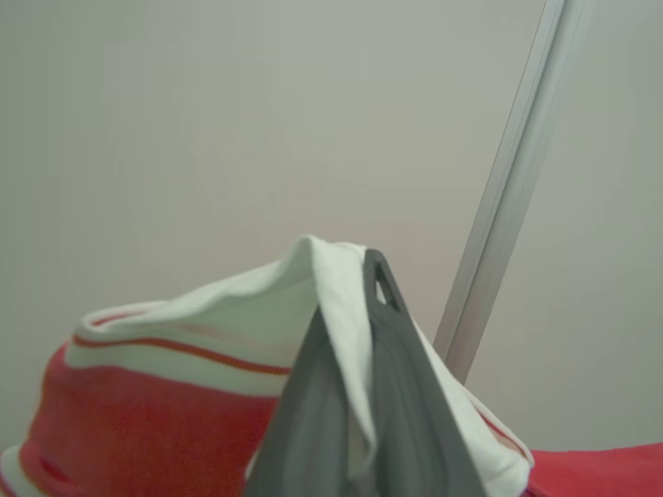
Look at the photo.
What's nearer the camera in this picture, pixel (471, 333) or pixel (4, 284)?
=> Pixel (4, 284).
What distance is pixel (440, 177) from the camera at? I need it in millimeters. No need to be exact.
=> 408 millimetres.
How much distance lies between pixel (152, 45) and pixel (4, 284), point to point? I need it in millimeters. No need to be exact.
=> 278 millimetres.
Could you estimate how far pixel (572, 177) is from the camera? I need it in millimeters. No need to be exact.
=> 422 millimetres.
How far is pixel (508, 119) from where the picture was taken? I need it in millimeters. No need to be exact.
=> 409 millimetres.
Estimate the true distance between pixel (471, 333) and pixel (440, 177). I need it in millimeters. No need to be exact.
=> 212 millimetres.
